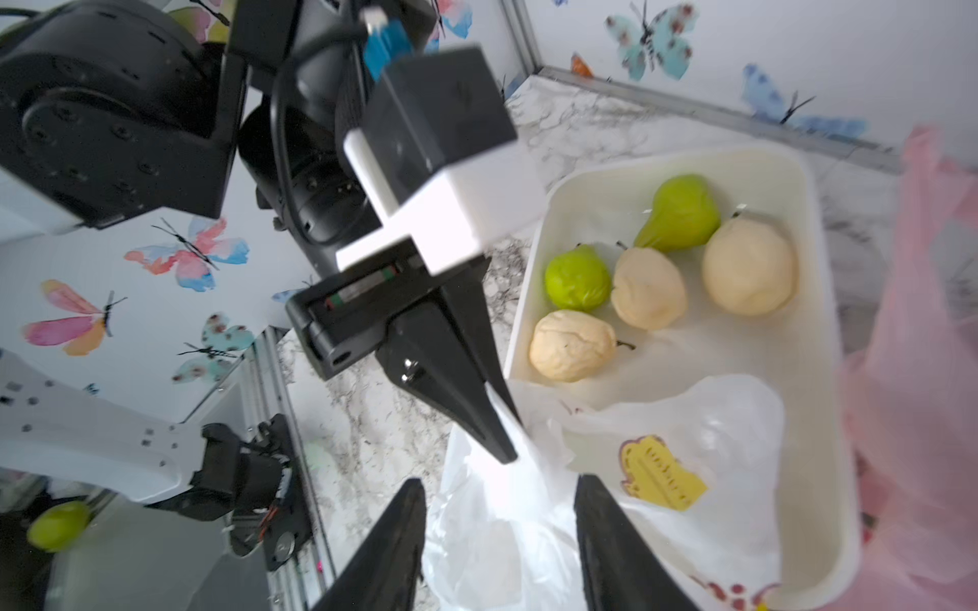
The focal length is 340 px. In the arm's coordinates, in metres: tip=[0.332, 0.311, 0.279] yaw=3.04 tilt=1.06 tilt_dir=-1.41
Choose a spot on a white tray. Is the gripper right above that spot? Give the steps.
White tray: at (823, 529)
Spot straight below the gripper: (618, 516)
Error right in the picture ~ 0.131 m
Error up in the picture ~ -0.007 m
Picture right, in the arm's axes = (cos(yaw), sin(yaw)) = (cos(3.04), sin(3.04)) = (-0.995, 0.101)
Picture up, in the arm's axes = (-sin(yaw), cos(yaw)) = (-0.101, -0.995)
Move = error right * picture right + error up * picture up = 0.131 * (-0.995, 0.101) + (-0.007) * (-0.101, -0.995) = (-0.130, 0.020) m
Target = tip + move = (0.332, 0.311) + (-0.130, 0.020) = (0.202, 0.331) m
Length of the move = sqrt((-0.130)**2 + 0.020**2) = 0.132 m
Lined up (within 0.02 m)? 0.132 >= 0.02, so no
